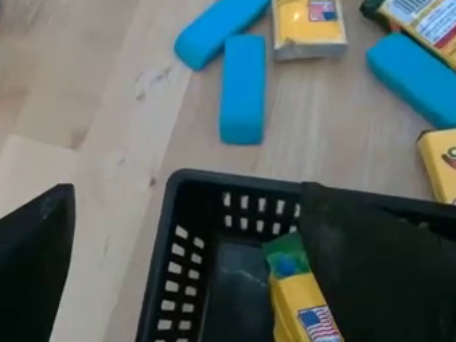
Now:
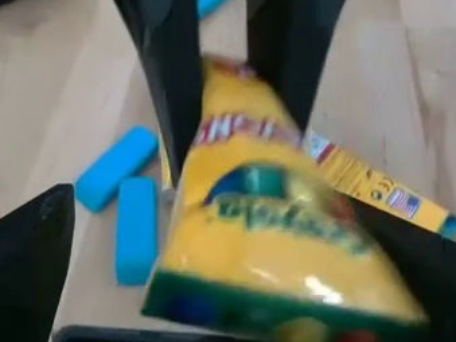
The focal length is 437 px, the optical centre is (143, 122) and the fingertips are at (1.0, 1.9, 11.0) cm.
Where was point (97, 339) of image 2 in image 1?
[210, 183]
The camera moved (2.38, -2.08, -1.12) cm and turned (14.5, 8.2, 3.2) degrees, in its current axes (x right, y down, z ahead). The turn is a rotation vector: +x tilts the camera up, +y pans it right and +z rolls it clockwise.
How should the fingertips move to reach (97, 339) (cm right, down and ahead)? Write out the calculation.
Match in image 1: (210, 183)
Lens distortion: small
Without the rotation = (210, 183) rotated by (-14.5, -8.2, -3.2) degrees = (156, 299)
Disparity in x = 156 - 97 = 59 px
Pixels from centre = 156 - 143 = 13 px
Depth = (focal length · move right - pixels from centre · move ahead) / disparity = (437 · 2.38 - 13 · (-1.12)) / 59 = (1040.06 - (-14.56)) / 59 = 1054.62 / 59 = 17.9 cm
Right of the camera = (x - centre x) · depth / focal length = (97 - 143) · 17.9 / 437 = -1.9 cm
Down from the camera = (y - centre y) · depth / focal length = (339 - 122) · 17.9 / 437 = 8.9 cm
From the fingertips = (right, down, depth) - fingertips = (-1.9, 8.9, 17.9) - (1.0, 1.9, 11.0) = (-2.9, 7.0, 6.9) cm
If I closed now, would that point be between the fingertips? no
